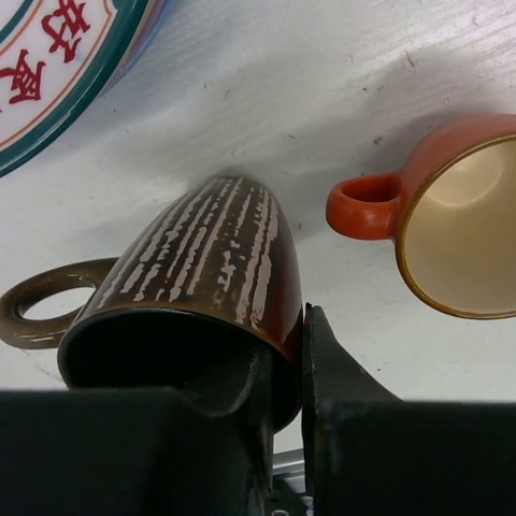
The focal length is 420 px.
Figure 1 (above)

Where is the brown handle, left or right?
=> Left
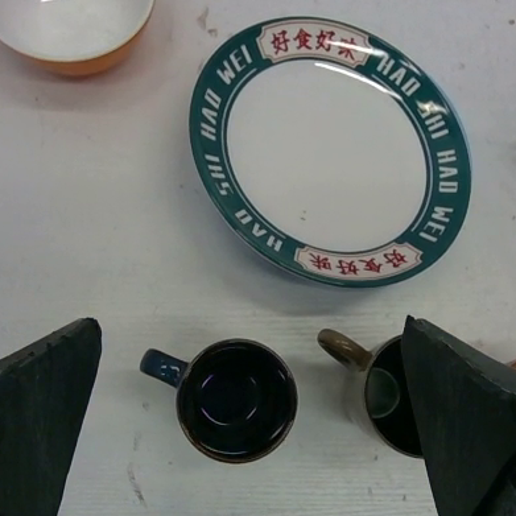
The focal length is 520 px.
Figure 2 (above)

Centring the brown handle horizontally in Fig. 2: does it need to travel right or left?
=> Left
